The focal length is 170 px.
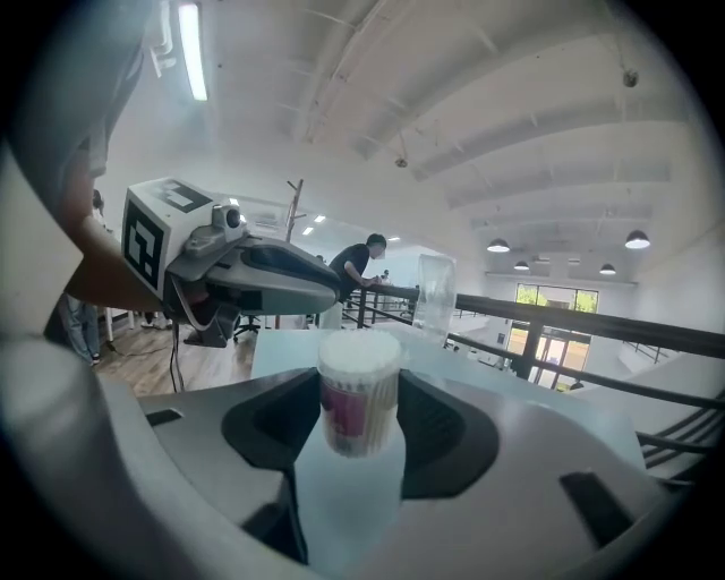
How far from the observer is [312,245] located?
16.881ft

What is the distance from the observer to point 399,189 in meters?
3.660

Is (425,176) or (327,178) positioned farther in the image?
(425,176)

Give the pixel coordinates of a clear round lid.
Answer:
[360,351]

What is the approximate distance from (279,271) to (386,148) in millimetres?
3264

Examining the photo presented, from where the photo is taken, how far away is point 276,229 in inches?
208.53

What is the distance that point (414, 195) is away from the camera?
3845 mm

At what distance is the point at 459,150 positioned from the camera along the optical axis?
8.550ft

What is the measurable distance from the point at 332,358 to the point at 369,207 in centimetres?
385.6

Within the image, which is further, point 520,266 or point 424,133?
point 520,266

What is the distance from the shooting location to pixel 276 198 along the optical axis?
2.741 m

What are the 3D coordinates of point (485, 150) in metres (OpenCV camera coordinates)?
(2.282, -2.536, 2.256)

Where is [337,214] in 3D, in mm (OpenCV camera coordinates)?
(-519, -1449, 3283)

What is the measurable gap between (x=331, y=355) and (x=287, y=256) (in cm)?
12.0

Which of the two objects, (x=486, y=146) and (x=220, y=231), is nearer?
(x=220, y=231)

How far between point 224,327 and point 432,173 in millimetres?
4474

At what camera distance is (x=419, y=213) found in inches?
159.60

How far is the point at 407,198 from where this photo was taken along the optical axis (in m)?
3.803
